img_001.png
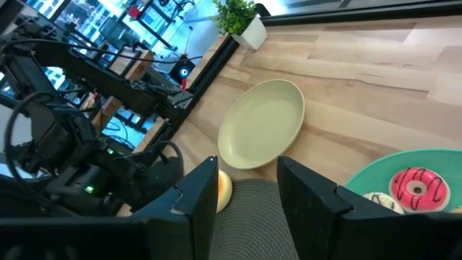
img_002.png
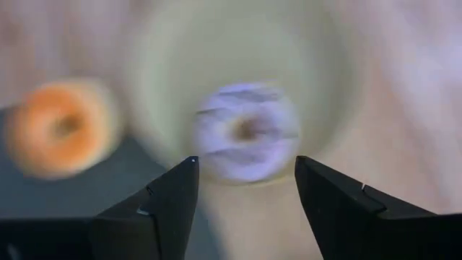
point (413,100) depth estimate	217mm
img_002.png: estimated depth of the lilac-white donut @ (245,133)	189mm
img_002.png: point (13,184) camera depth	215mm
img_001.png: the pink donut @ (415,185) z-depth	240mm
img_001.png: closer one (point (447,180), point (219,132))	point (447,180)
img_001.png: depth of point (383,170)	273mm
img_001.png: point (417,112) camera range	299mm
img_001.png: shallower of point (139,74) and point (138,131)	point (139,74)
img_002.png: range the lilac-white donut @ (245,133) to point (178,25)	118mm
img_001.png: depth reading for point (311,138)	382mm
